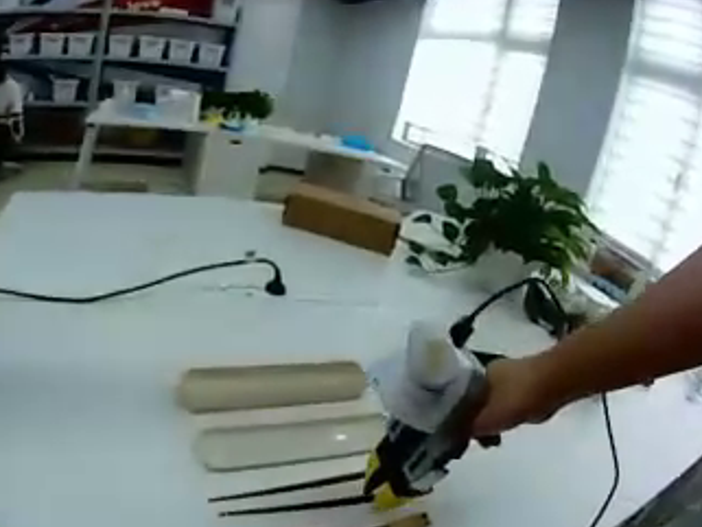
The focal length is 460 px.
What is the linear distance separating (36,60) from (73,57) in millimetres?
507

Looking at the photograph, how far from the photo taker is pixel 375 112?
5463mm

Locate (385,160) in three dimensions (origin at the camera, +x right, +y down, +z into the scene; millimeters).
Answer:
(301, -855, 3776)

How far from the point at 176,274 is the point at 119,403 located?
0.294m

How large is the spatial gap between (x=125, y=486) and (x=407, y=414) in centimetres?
25.7

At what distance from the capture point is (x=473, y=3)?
4116mm

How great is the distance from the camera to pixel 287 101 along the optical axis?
6050mm

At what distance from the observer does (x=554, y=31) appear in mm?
3209

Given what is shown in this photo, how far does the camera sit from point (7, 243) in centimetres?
71.8

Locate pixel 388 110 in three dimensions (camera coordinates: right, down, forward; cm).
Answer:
(47.2, -180.9, 524.9)

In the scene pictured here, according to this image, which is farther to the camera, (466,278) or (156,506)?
(466,278)

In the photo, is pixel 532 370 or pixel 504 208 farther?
pixel 504 208

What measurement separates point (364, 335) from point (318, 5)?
20.318 ft

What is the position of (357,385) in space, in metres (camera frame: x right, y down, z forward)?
(0.010, 0.155, 0.579)

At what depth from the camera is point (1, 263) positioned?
2.104 ft

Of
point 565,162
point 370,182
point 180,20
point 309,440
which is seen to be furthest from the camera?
point 180,20

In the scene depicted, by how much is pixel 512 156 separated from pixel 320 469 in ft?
12.211

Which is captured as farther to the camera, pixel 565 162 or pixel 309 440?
pixel 565 162

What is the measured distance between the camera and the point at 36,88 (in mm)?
4602

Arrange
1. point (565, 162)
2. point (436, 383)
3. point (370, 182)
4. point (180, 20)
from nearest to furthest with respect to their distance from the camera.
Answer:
point (436, 383)
point (565, 162)
point (370, 182)
point (180, 20)

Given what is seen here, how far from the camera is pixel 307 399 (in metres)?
0.534

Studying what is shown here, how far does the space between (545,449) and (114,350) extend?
61.0 centimetres

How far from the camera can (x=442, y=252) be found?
1.138 meters
